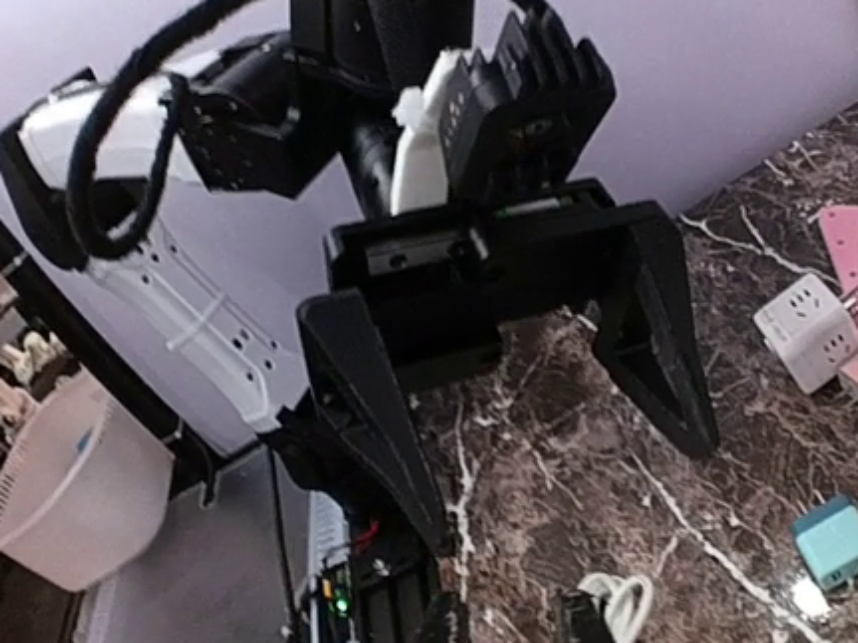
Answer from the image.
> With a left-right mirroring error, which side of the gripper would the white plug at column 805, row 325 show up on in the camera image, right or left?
Left.
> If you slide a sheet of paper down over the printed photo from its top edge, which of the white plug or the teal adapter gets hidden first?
The white plug.
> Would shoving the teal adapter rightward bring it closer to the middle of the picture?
No.
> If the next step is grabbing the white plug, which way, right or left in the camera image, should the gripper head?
Right.
